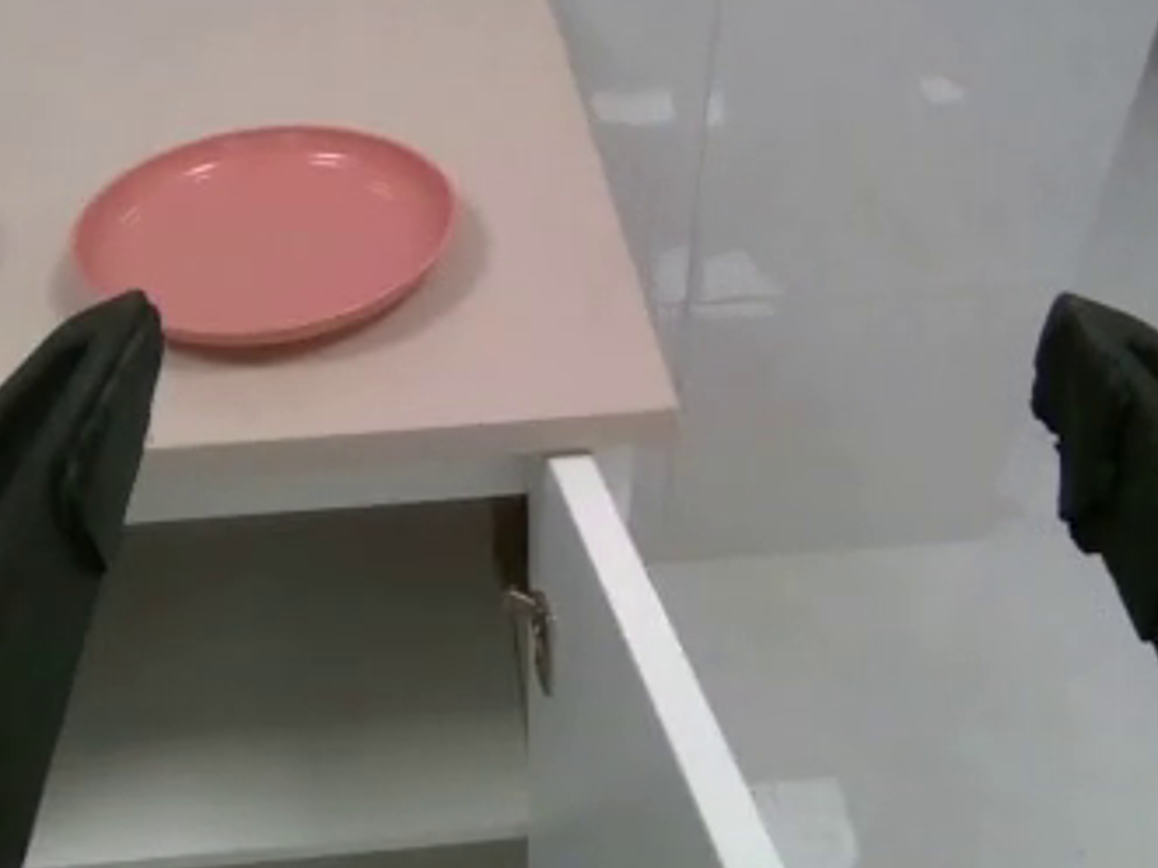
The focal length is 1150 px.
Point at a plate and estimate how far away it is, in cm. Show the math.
Location: (271, 229)
Endpoints: (71, 239), (449, 239)
Apparent size = 449 − 71 = 378 px
Actual size ≈ 16.6 cm
Distance = focal length × actual size / apparent size = 1150 × 16.6 / 378 = 50.5 cm
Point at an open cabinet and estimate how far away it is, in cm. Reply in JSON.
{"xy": [288, 743], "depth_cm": 72.2}
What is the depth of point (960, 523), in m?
1.405
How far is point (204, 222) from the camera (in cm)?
53.7
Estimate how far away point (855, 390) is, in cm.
126.5
